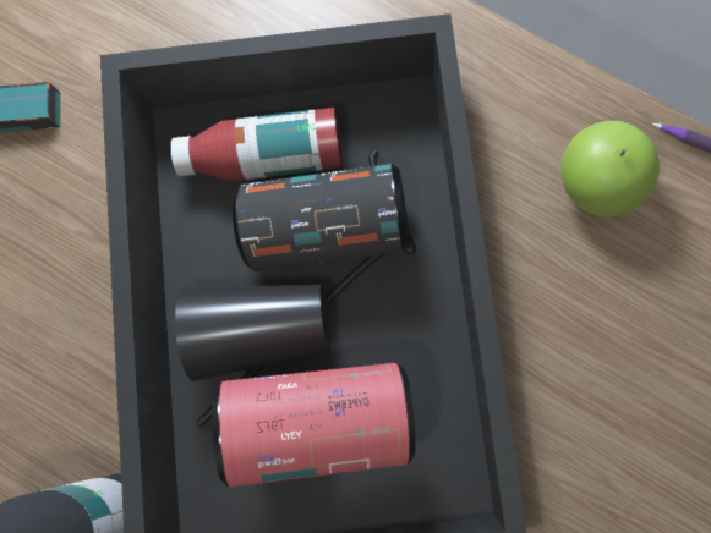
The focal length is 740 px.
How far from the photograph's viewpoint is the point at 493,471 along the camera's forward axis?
50.2cm

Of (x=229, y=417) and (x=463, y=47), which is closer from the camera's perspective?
(x=229, y=417)

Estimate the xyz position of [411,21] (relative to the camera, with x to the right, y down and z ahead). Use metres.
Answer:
(0.042, -0.181, 0.543)

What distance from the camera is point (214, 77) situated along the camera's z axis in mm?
580

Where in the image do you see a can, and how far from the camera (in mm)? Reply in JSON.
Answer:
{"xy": [312, 424], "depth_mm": 449}

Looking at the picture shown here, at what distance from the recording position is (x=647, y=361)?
1.826ft

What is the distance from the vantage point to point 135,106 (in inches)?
22.82

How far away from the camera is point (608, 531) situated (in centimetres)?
53.6

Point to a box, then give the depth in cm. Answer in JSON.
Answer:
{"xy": [10, 108], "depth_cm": 61.4}

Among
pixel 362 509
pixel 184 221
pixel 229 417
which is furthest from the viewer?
pixel 184 221

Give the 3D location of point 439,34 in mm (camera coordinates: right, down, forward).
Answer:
(62, -170, 540)

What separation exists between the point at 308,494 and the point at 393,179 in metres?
0.244

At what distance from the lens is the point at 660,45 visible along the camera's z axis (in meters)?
1.125

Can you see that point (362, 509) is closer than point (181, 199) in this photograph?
Yes

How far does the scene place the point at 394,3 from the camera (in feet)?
2.063

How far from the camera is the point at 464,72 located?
612mm

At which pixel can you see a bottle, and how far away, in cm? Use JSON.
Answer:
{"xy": [262, 147], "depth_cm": 56.2}

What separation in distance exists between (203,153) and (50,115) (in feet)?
0.466

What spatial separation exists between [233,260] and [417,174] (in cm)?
16.3

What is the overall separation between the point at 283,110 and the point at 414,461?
0.988ft
